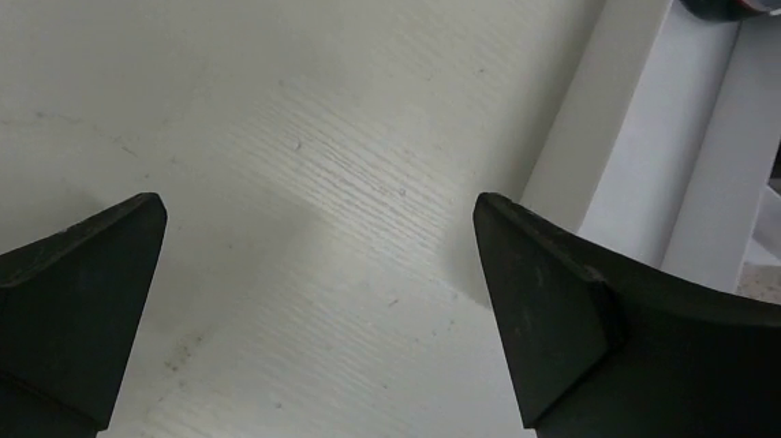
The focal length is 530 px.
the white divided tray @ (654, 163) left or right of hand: right
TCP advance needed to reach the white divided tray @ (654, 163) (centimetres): 8.5
